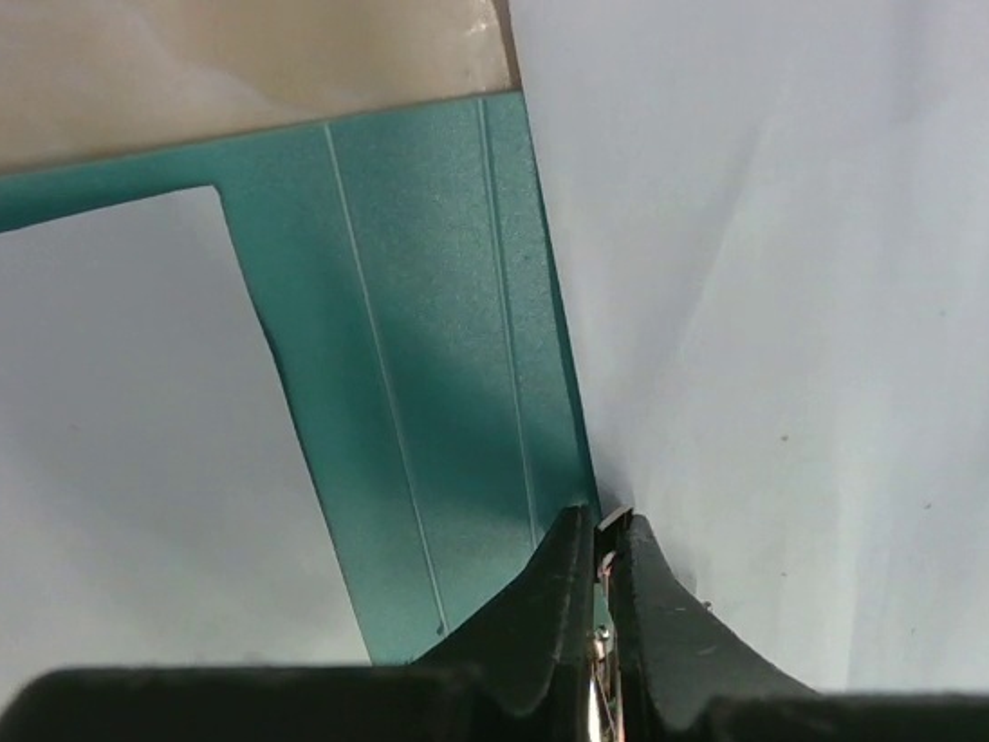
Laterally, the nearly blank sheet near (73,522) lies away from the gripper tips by 7.4 cm to the left.
